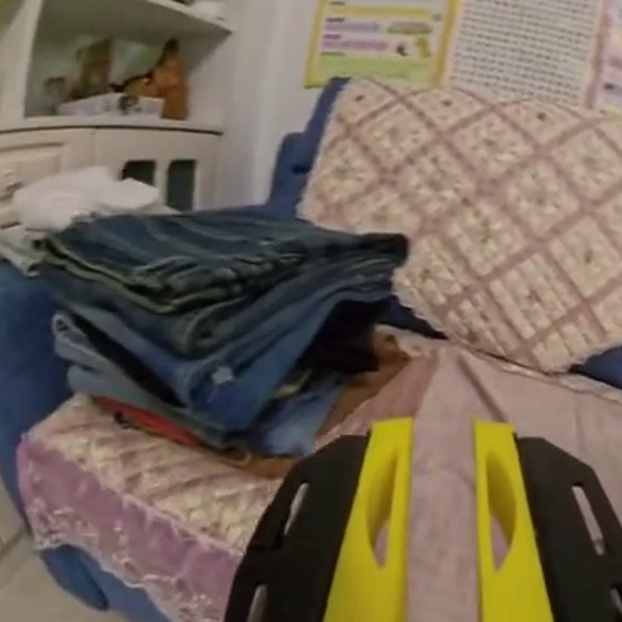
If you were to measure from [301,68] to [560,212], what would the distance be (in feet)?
8.103

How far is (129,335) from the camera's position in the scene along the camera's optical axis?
0.913 m

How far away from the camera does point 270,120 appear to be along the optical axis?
3.509 m

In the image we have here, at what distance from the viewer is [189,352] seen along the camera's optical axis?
2.841 feet

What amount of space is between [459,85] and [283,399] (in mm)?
2588

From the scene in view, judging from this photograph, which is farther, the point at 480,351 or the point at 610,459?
the point at 480,351

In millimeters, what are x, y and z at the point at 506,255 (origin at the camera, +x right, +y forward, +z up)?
(862, 1806, 282)

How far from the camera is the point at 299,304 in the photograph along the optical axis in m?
1.072

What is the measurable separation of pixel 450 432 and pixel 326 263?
663 mm

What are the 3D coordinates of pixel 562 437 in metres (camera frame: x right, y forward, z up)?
(0.862, 1.239, -0.413)

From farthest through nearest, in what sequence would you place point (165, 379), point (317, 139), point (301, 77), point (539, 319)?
1. point (301, 77)
2. point (317, 139)
3. point (539, 319)
4. point (165, 379)

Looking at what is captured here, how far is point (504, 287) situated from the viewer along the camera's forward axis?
5.882ft

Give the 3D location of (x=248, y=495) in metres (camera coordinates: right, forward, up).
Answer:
(-0.169, 0.975, -0.432)

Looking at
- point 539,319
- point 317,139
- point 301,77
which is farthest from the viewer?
point 301,77

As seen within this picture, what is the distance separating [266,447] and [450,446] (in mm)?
565

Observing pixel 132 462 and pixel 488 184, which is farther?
pixel 488 184

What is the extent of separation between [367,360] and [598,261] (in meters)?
1.185

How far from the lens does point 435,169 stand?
2.031m

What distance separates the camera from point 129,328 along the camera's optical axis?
91.8cm

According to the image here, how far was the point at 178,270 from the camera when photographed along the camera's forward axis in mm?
933

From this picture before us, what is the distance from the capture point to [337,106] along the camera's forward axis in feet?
7.796

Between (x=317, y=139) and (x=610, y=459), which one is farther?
(x=317, y=139)

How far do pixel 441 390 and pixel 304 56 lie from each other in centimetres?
296.9
